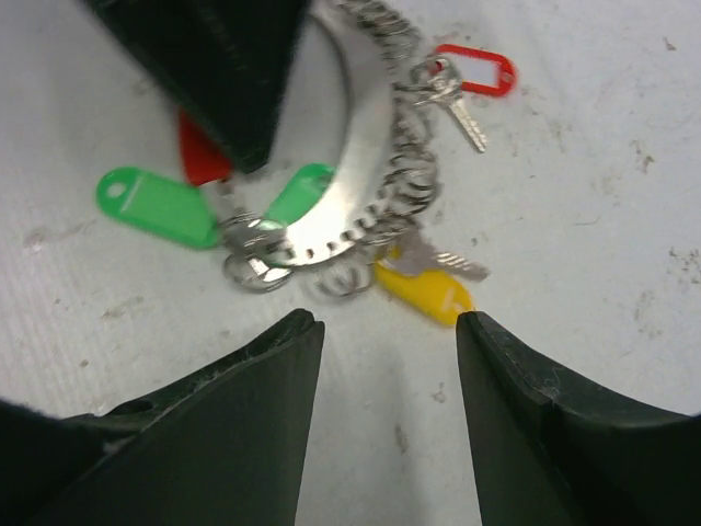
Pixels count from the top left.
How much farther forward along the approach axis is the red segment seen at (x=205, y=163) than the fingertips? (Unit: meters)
0.068 meters.
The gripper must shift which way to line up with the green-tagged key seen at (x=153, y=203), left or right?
Left.
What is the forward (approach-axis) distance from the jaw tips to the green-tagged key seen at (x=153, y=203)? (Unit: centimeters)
4.9 centimeters.
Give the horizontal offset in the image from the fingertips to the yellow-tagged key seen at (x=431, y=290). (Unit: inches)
Right: 0.7 inches.
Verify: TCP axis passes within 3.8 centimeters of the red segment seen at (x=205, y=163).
No.
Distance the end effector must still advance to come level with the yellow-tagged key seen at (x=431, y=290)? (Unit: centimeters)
3.8 centimeters.
